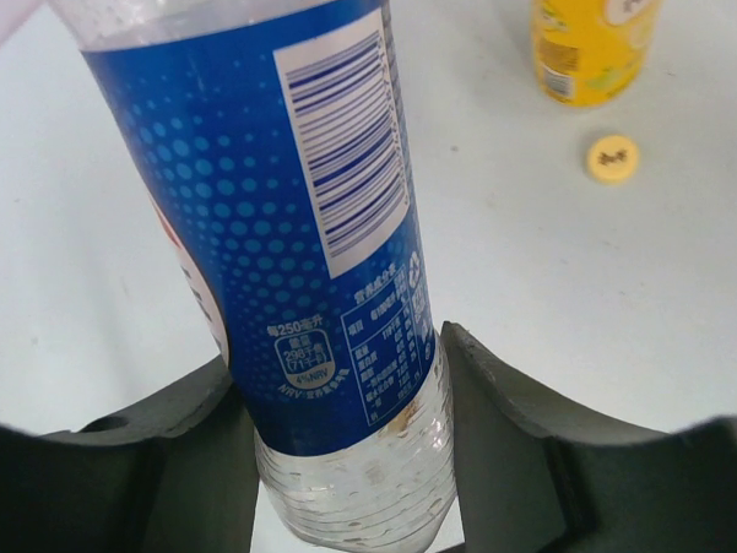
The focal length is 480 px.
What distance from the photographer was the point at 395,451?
0.363 ft

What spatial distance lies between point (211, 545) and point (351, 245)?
61 millimetres

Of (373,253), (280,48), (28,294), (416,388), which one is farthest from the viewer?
(28,294)

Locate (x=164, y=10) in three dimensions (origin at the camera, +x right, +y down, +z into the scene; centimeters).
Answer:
(-2.6, -3.4, 6.1)

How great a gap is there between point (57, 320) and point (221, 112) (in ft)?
1.786

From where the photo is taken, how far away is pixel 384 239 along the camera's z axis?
0.279 ft

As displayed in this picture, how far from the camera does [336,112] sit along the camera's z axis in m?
0.070

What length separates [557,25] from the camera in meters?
0.252

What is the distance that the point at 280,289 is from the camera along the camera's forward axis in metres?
0.081

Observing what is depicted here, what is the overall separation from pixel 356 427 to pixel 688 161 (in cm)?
30.6

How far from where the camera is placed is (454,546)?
0.329 meters

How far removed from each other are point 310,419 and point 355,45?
70mm

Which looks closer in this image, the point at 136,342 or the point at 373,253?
the point at 373,253

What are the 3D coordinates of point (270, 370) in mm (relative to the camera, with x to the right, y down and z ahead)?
(-19, 18, 92)

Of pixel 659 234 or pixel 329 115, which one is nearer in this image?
pixel 329 115

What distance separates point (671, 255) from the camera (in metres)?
0.300

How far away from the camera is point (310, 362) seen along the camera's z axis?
90mm

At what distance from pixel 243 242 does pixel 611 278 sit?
11.64 inches

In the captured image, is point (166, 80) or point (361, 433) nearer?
point (166, 80)

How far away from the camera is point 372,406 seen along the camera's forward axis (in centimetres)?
10.0

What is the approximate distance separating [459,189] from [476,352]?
9.99 inches

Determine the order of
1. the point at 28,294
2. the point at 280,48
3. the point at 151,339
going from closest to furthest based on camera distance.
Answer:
the point at 280,48 < the point at 151,339 < the point at 28,294

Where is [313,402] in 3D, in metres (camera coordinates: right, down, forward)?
(-0.011, 0.025, 0.096)
